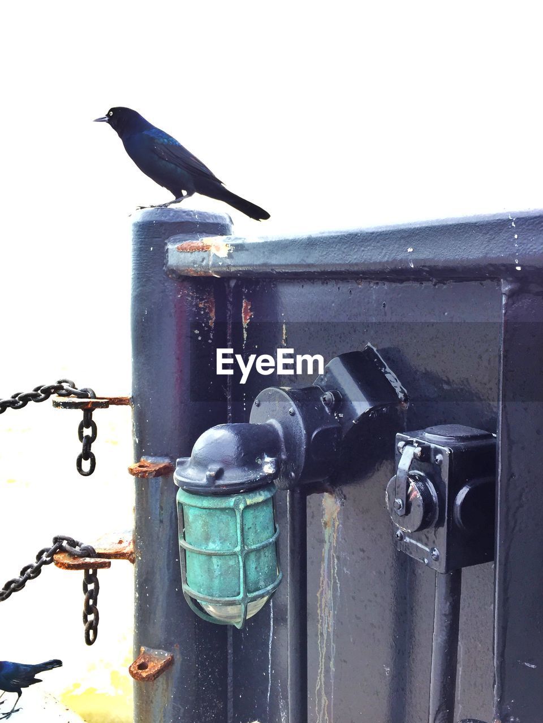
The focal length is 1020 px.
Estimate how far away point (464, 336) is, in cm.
128.2
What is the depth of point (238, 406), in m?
1.630
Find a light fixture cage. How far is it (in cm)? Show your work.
Pixel: (222, 552)
Edges: (225, 624), (231, 495)
Apparent size = √((231 − 225)² + (624 − 495)²) = 129 px
Actual size ≈ 16.5 cm
Depth = focal length × actual size / apparent size = 1020 × 16.5 / 129 = 130.5 cm
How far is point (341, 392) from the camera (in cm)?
136.0
